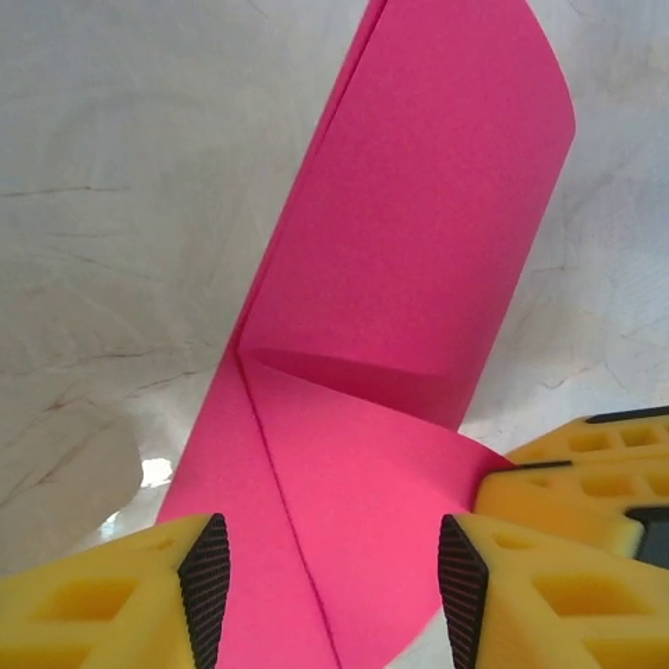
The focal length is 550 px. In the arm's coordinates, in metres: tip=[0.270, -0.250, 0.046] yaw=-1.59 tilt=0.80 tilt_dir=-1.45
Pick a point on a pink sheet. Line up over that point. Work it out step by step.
Pink sheet: at (325, 446)
Going straight down, the gripper lands at: (230, 474)
Error right in the image ≈ 0.025 m
Error up in the image ≈ -0.004 m
Image right, in the arm's axes = (cos(yaw), sin(yaw)) = (cos(-1.59), sin(-1.59)) = (-0.019, -1.000)
Image up, in the arm's axes = (-sin(yaw), cos(yaw)) = (1.000, -0.019)
Move = error right × image right + error up × image up = 0.025 × (-0.019, -1.000) + (-0.004) × (1.000, -0.019) = (-0.004, -0.025) m
Target = tip + move = (0.270, -0.250) + (-0.004, -0.025) = (0.266, -0.275) m
Distance to move = √((-0.004)² + (-0.025)²) = 0.025 m
Lined up before moving (within 0.02 m)? 0.025 ≥ 0.02, so no
